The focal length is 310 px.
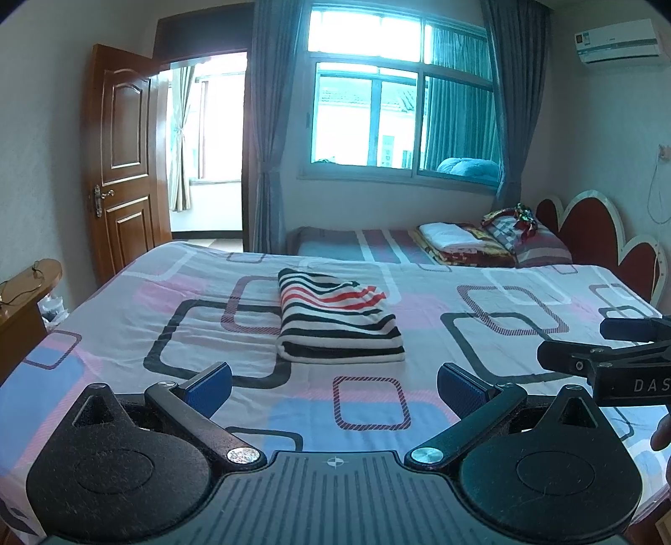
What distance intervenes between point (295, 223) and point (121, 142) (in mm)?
1406

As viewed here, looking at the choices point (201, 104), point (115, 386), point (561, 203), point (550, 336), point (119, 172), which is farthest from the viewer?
point (201, 104)

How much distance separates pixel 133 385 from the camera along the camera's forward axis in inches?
15.51

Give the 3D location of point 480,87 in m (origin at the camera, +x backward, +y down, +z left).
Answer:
(-1.926, -1.636, -1.193)

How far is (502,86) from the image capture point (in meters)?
1.742

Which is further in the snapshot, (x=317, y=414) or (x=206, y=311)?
(x=206, y=311)

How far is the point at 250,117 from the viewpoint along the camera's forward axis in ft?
6.003

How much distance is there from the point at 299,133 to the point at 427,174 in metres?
1.045

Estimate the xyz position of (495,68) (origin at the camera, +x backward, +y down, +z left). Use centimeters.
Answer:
(-170.9, -171.4, -125.2)

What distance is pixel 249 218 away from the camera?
2.209 meters

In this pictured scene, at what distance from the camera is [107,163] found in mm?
1417

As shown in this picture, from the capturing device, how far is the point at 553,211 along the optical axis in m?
2.002

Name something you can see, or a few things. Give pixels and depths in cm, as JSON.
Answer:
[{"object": "bed", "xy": [126, 319], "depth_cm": 52.0}]

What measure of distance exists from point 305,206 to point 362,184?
458 mm

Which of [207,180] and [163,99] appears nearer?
[163,99]

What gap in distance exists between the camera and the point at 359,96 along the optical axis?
2.069m

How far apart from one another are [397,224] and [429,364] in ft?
6.559

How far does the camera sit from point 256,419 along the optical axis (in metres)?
0.385
